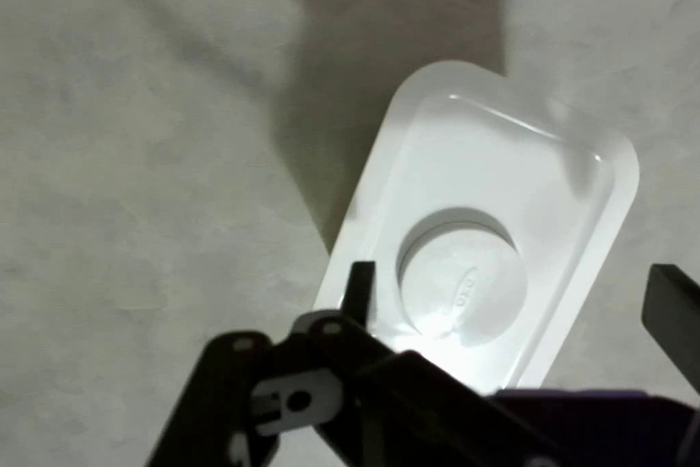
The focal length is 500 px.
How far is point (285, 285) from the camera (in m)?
0.372
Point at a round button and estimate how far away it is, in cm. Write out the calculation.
Location: (462, 274)
Opposite edges: (401, 268), (525, 296)
Size in pixels = sqrt((525 - 401)**2 + (296 - 268)**2) = 127 px
Actual size ~ 5.3 cm
Depth = focal length * actual size / size in pixels = 500 * 5.3 / 127 = 20.9 cm
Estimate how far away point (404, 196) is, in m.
0.195
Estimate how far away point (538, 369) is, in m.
0.223
